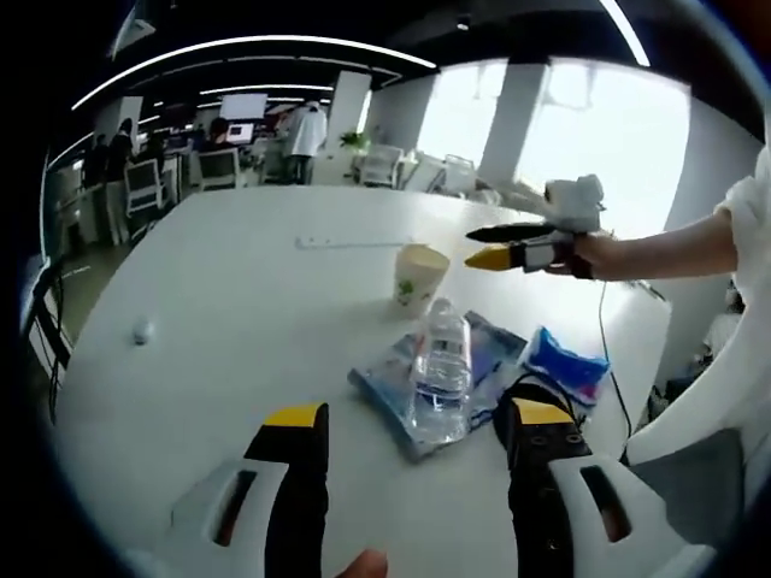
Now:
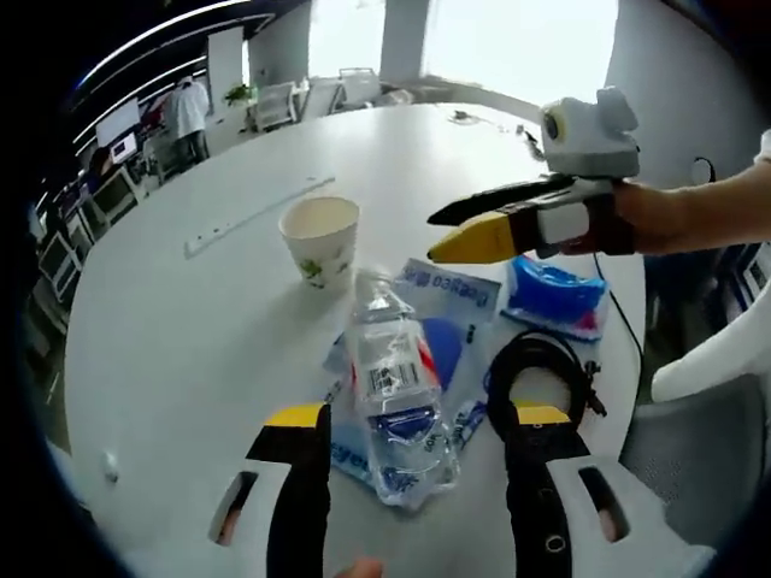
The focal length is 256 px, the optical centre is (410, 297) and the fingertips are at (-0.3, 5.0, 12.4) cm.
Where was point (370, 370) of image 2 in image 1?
[429, 355]
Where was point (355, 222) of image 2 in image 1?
[446, 269]
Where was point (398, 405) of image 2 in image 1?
[440, 383]
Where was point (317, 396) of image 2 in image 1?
[369, 366]
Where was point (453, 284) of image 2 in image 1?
[494, 333]
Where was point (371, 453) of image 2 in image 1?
[412, 409]
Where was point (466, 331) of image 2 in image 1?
[494, 363]
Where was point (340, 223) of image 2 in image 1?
[438, 264]
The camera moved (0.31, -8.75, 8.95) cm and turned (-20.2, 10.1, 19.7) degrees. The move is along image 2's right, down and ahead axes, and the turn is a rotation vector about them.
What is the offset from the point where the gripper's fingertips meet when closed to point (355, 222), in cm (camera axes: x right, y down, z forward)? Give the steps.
In image 1: (446, 269)
Lens distortion: small
With the camera's turn undone = (446, 269) rotated by (20.2, -10.1, -19.7) degrees = (373, 168)
Shift in y = 168 - 222 = -54 px
Pixels from centre = 168 - 297 = -129 px
Depth = (focal length * move down - pixels from centre * move ahead) / shift = (256 * (-8.75) - (-129) * 8.95) / (-54) = (-2240 - (-1154.55)) / (-54) = -1085.45 / (-54) = 20.1 cm
Right of the camera: about -4.5 cm
Down from the camera: about -6.2 cm
From the fingertips = (right, down, depth) - fingertips = (-4.5, -6.2, 20.1) - (-0.3, 5.0, 12.4) = (-4.2, -11.2, 7.7) cm
Between the fingers? no
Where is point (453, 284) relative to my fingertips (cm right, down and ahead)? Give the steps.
In image 1: (494, 333)
Lens distortion: small
With the camera's turn undone = (494, 333) rotated by (20.2, -10.1, -19.7) degrees = (440, 221)
Shift in y = 221 - 284 = -63 px
Pixels from centre = 221 - 297 = -76 px
Depth = (focal length * move down - pixels from centre * move ahead) / shift = (256 * (-8.75) - (-76) * 8.95) / (-63) = (-2240 - (-680.2)) / (-63) = -1559.8 / (-63) = 24.8 cm
Right of the camera = (x - centre x) * depth / focal length = (453 - 410) * 24.8 / 256 = 4.2 cm
Down from the camera = (y - centre y) * depth / focal length = (284 - 297) * 24.8 / 256 = -1.3 cm
From the fingertips = (right, down, depth) - fingertips = (4.2, -1.3, 24.8) - (-0.3, 5.0, 12.4) = (4.5, -6.3, 12.4) cm
Between the fingers? no
